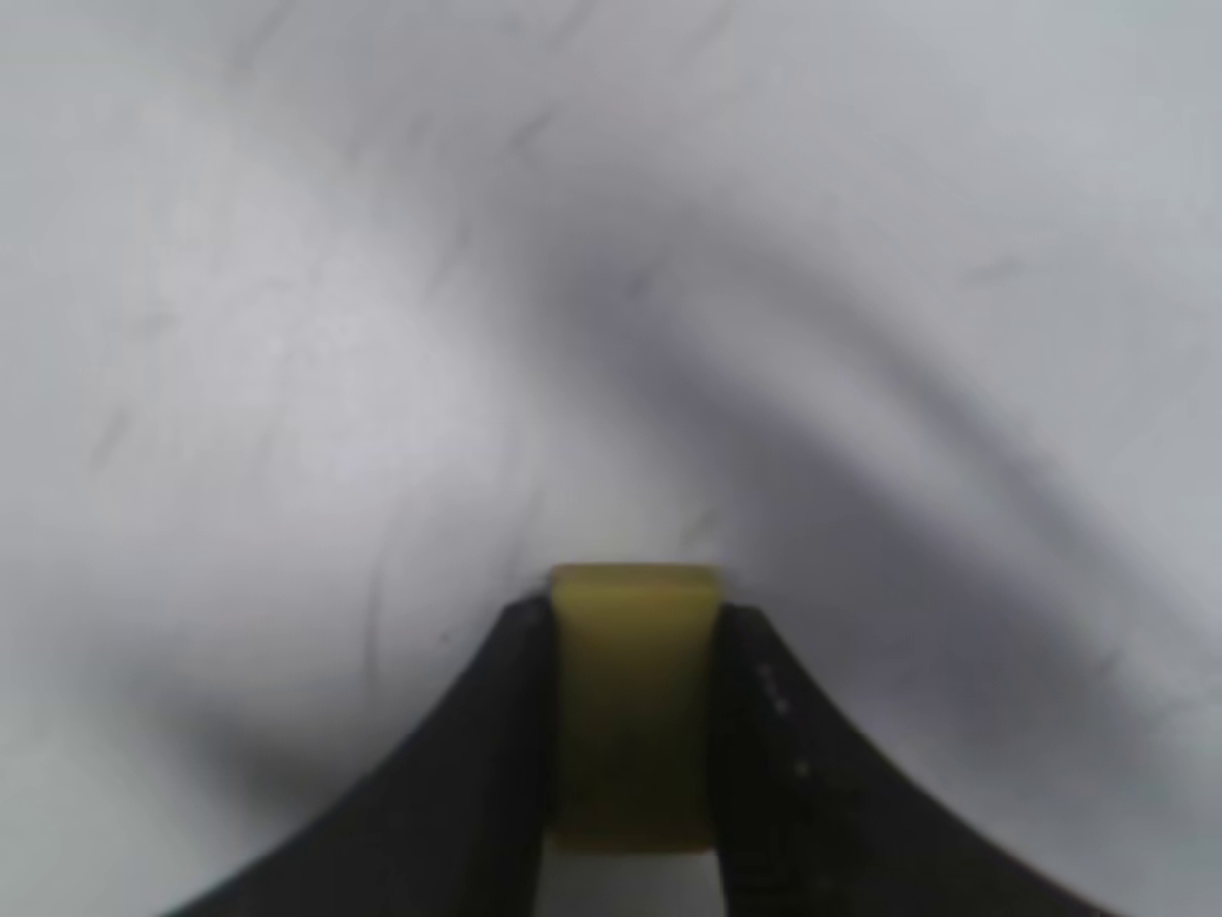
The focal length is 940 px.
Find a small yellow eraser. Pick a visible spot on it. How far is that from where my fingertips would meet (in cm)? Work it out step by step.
Where the fingertips would meet: at (632, 701), depth ≈ 12.0 cm
Small yellow eraser: at (632, 719), depth ≈ 11.4 cm
Ahead = object depth - fingertip depth = 11.4 - 12.0 = -0.6 cm
Right of the fingertips ≈ 0.0 cm
Down from the fingertips ≈ 0.0 cm
Straight-line distance = √(ahead² + right² + down²) = √((-0.6)² + 0.0² + 0.0²) = 0.6 cm
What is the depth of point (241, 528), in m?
0.12
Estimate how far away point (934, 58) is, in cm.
11.7
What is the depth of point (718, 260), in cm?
11.9
